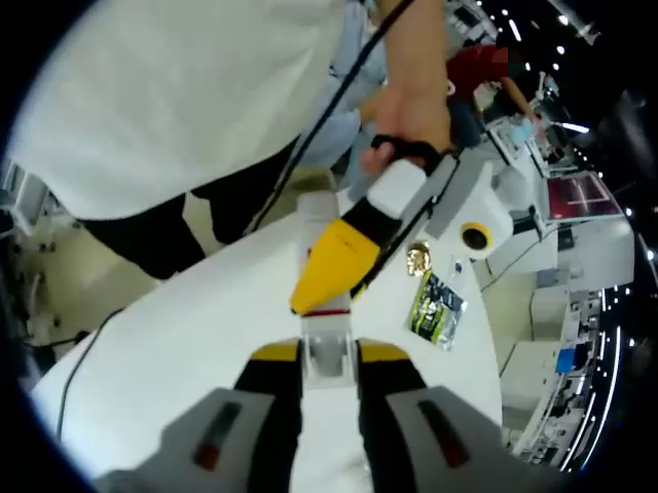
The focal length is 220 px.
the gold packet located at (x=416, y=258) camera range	14.0 inches
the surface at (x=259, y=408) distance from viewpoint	1.8 inches
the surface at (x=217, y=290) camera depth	9.1 inches
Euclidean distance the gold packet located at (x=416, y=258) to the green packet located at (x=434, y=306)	3.9 inches
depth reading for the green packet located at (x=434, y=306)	13.9 inches
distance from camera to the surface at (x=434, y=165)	4.4 inches
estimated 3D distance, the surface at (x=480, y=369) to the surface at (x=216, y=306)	24.4 inches
